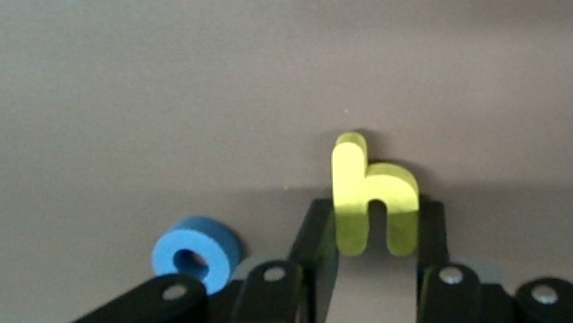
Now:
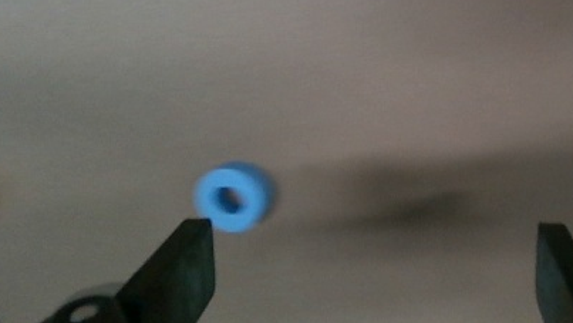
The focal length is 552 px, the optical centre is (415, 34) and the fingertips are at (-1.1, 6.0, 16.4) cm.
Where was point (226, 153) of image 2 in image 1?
[191, 209]
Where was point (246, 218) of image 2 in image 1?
[213, 279]
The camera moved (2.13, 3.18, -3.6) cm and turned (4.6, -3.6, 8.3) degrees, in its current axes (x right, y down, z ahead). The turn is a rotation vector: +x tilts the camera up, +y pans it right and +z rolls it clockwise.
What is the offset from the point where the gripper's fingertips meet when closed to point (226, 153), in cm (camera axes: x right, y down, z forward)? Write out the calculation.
In image 1: (191, 209)
Lens distortion: small
Corrected for the turn = (191, 209) rotated by (-4.6, 3.6, -8.3) degrees = (255, 283)
Shift in y = 283 − 153 = 130 px
Pixels from centre = 283 − 34 = 249 px
Depth = (focal length × move down − pixels from centre × move ahead) / shift = (552 × 3.18 − 249 × (-3.6)) / 130 = (1755.36 − (-896.4)) / 130 = 2651.76 / 130 = 20.4 cm
Right of the camera = (x − centre x) × depth / focal length = (226 − 415) × 20.4 / 552 = -7.0 cm
Down from the camera = (y − centre y) × depth / focal length = (153 − 34) × 20.4 / 552 = 4.4 cm
Offset = (right, down, depth) − fingertips = (-7.0, 4.4, 20.4) − (-1.1, 6.0, 16.4) = (-5.9, -1.6, 4.0) cm
Would closing now pinch that exact spot? no
